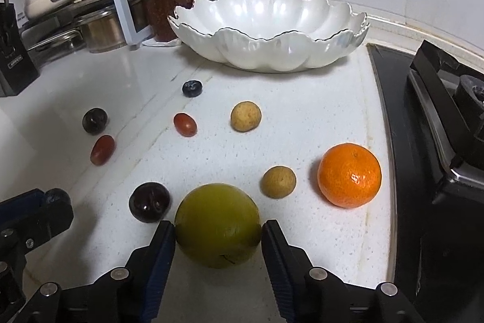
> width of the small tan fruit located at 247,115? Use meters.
0.026 meters
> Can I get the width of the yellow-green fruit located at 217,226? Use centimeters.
4.1 centimeters
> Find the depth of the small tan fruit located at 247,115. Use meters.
0.207 meters
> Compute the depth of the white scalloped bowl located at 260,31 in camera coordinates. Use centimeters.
38.2 centimeters
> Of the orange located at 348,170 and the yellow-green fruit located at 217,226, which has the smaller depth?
The yellow-green fruit
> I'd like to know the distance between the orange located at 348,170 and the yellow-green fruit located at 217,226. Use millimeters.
87 millimeters
